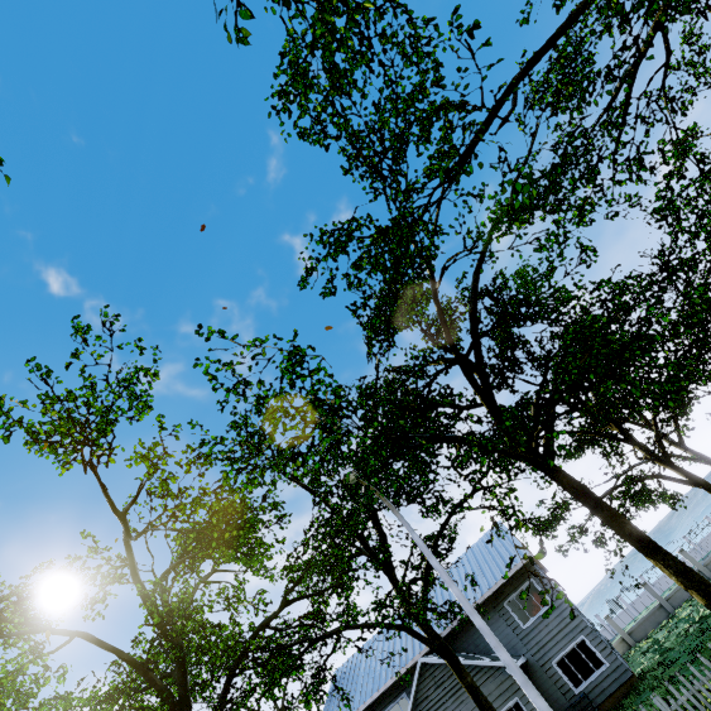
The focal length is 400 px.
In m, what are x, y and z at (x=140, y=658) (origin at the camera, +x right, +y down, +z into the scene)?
(-7.97, 11.27, 14.28)

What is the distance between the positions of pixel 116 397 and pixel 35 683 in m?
15.9

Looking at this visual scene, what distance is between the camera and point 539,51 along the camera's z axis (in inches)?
264

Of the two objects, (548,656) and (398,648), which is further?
(398,648)

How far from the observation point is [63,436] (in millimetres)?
9216

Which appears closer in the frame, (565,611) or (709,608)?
(709,608)

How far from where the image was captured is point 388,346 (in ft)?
48.2

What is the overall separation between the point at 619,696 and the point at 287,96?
999 inches

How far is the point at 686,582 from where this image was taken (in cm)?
883

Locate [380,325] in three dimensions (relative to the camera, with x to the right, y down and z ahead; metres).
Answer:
(0.83, -0.97, 13.69)

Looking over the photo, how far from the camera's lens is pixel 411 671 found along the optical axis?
20.8 metres

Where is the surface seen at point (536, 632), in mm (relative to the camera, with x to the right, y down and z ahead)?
(8882, 13698, 19370)

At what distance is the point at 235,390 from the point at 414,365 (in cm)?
894

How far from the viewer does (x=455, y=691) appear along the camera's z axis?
678 inches

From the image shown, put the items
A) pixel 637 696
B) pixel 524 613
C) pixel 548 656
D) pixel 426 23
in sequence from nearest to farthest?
pixel 426 23
pixel 637 696
pixel 548 656
pixel 524 613

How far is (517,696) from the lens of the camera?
16270mm

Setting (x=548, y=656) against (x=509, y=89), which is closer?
(x=509, y=89)

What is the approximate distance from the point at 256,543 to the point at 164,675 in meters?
5.27

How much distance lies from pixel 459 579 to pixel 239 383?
74.0ft

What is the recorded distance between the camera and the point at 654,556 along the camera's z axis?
366 inches

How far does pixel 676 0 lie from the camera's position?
4.63 m

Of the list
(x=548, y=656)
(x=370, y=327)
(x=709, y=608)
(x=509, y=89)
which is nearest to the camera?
(x=509, y=89)

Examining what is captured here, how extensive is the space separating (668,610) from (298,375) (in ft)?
107
